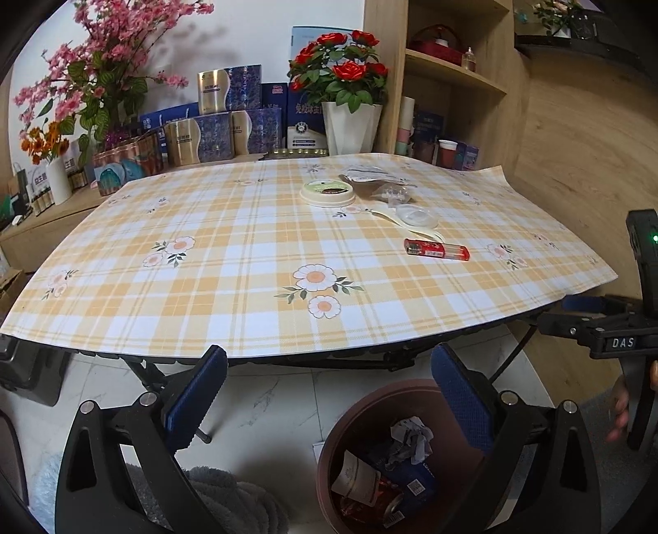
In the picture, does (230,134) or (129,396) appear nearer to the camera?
(129,396)

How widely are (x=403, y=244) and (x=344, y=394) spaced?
0.498 m

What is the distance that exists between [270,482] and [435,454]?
0.369 m

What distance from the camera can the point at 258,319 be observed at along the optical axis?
0.192 metres

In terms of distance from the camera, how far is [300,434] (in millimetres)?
532

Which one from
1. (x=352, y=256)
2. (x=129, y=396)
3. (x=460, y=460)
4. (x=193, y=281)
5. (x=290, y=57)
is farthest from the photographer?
(x=290, y=57)

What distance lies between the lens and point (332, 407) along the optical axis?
0.598 meters

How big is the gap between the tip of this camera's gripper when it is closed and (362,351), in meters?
0.061

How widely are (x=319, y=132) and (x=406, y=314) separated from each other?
836mm

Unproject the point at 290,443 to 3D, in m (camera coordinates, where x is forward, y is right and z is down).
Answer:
(0.511, -0.090, 0.415)

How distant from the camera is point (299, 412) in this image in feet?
1.908

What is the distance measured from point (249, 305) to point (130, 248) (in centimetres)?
21.1

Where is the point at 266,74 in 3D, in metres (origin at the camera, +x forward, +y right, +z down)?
(0.722, -0.230, -0.757)

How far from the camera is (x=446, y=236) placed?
32.1 centimetres

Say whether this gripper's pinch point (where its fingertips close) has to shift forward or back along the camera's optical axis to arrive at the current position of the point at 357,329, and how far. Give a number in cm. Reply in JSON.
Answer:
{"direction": "forward", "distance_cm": 6.0}

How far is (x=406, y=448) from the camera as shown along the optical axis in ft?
1.025

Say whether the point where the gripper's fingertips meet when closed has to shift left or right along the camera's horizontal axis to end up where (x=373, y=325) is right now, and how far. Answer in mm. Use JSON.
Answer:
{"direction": "right", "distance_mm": 36}

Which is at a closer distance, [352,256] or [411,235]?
[352,256]

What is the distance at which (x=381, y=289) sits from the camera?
228mm

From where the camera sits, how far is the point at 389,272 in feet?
0.817

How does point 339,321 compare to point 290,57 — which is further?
point 290,57

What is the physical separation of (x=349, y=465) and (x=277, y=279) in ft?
0.968

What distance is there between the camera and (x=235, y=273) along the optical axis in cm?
23.4

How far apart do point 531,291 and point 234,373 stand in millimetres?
719

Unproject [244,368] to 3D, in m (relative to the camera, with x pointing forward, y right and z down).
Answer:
(0.672, -0.239, 0.277)

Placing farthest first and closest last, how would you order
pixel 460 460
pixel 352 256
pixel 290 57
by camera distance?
pixel 290 57, pixel 460 460, pixel 352 256

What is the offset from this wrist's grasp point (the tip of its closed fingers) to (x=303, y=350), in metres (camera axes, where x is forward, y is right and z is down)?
(0.041, -0.017, 0.019)
